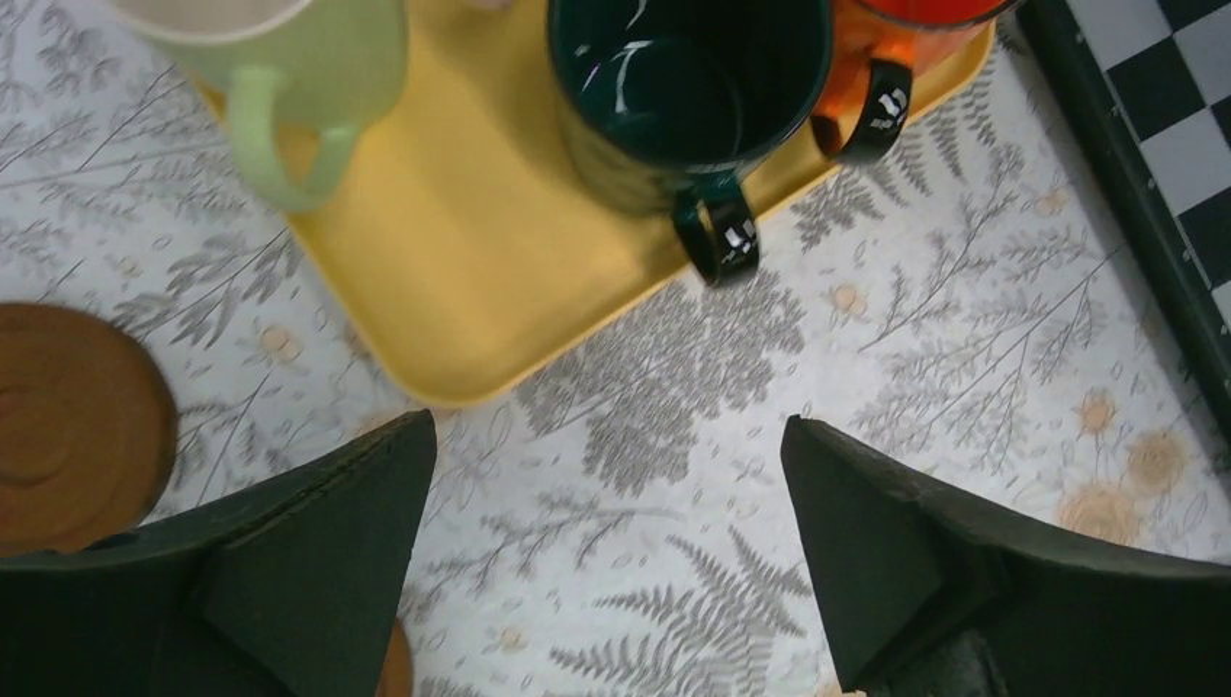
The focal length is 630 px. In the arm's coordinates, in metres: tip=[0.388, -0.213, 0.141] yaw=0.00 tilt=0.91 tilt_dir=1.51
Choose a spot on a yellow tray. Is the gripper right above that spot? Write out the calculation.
Yellow tray: pixel (436, 249)
Where the gripper would land: (592, 407)
Offset right in the image ≈ -0.068 m
Offset up in the image ≈ 0.068 m
Image right, in the arm's axes = (cos(yaw), sin(yaw)) = (cos(0.00), sin(0.00)) = (1.000, 0.000)
Image up, in the arm's axes = (-sin(yaw), cos(yaw)) = (0.000, 1.000)
Move = offset right × image right + offset up × image up = -0.068 × (1.000, 0.000) + 0.068 × (0.000, 1.000) = (-0.068, 0.068) m
Target = tip + move = (0.388, -0.213) + (-0.068, 0.068) = (0.320, -0.145) m
Distance to move = √((-0.068)² + 0.068²) = 0.096 m
Lined up (within 0.02 m)? 0.096 ≥ 0.02, so no
